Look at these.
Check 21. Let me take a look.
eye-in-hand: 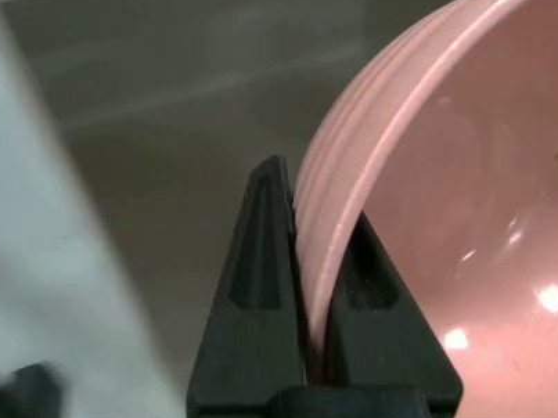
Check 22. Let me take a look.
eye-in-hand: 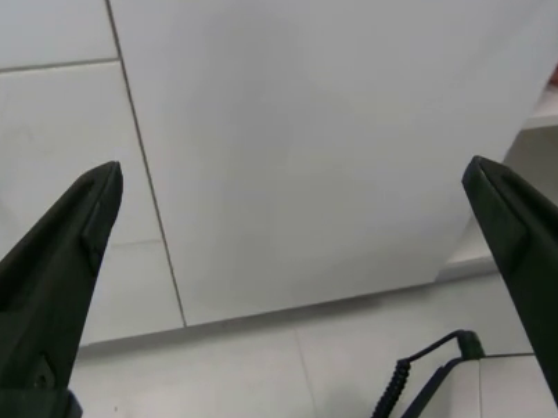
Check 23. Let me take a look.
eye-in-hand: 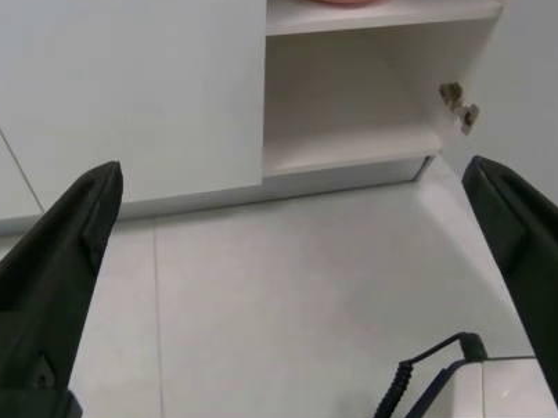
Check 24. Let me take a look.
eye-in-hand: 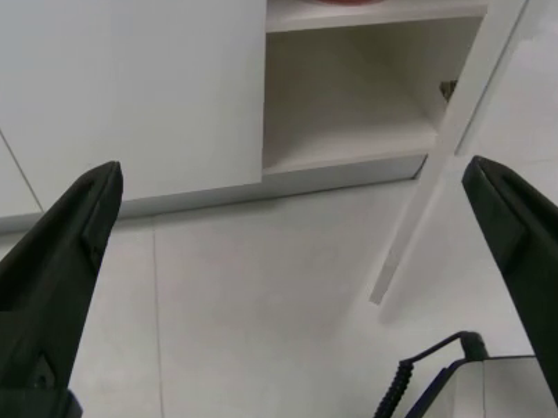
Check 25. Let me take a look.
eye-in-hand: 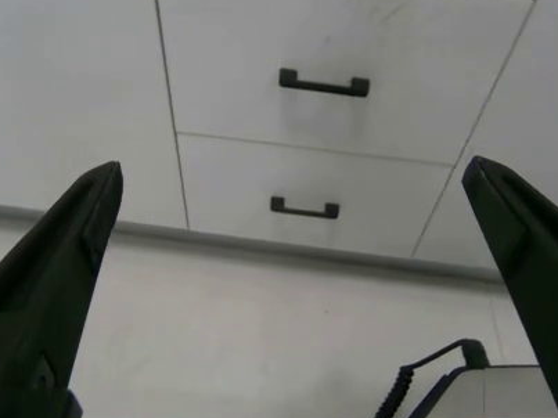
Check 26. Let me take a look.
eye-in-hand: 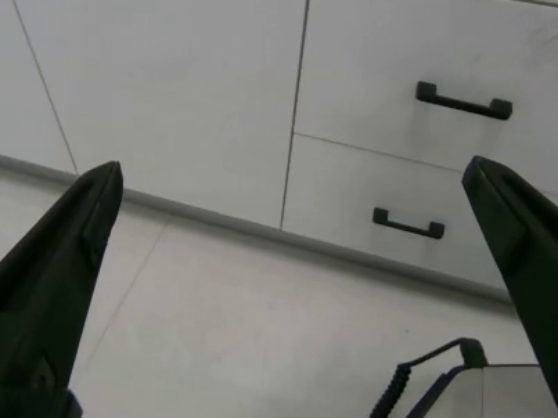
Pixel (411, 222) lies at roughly 26.5 inches from the camera.
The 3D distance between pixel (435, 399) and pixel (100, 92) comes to 23.5 inches.
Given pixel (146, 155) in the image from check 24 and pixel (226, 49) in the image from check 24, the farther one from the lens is pixel (146, 155) in the image from check 24.
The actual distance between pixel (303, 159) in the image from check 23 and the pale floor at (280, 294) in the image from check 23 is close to 10.0 inches.
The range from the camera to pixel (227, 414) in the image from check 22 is 26.5 inches.
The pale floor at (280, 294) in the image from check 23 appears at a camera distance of 32.3 inches.
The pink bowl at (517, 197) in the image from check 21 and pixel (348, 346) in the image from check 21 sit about 4.8 inches from each other.
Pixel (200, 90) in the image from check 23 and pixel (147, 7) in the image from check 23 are 5.5 inches apart.
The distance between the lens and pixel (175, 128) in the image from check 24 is 28.0 inches.
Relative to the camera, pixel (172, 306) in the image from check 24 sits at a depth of 31.0 inches.
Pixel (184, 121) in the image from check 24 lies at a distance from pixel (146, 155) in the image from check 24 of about 3.6 inches.
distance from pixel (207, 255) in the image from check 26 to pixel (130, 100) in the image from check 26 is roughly 12.3 inches
